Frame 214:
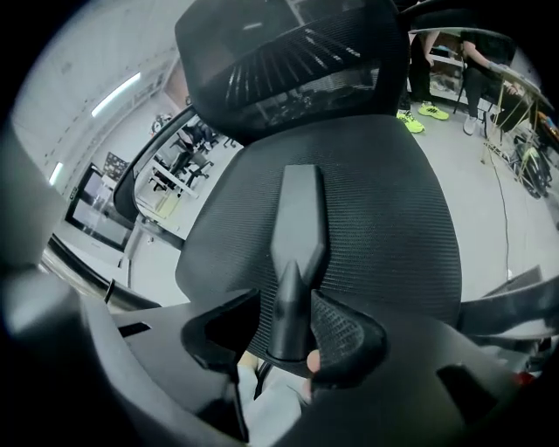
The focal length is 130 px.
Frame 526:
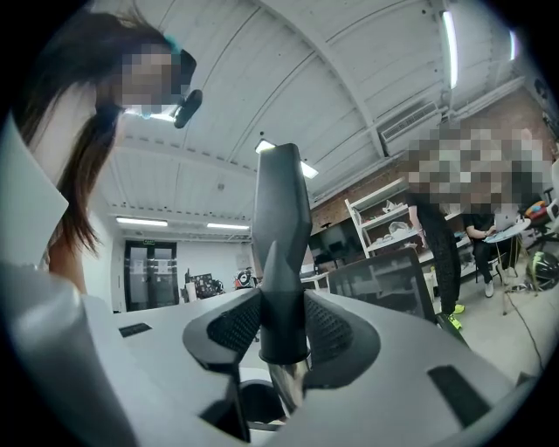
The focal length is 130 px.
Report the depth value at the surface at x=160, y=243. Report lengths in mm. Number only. 3765
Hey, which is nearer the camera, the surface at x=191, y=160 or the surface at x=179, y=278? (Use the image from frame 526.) surface at x=191, y=160
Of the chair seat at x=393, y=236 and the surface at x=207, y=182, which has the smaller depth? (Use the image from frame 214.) chair seat at x=393, y=236
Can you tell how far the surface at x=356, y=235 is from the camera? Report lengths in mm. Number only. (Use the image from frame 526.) 2487
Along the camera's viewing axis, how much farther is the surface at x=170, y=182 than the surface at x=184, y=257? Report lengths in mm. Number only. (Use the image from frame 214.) 1912
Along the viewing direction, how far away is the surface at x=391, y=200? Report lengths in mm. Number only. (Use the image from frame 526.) 2343
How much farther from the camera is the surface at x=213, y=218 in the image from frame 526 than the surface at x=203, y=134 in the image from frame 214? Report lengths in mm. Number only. 1096
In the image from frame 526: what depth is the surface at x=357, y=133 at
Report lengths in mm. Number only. 2004
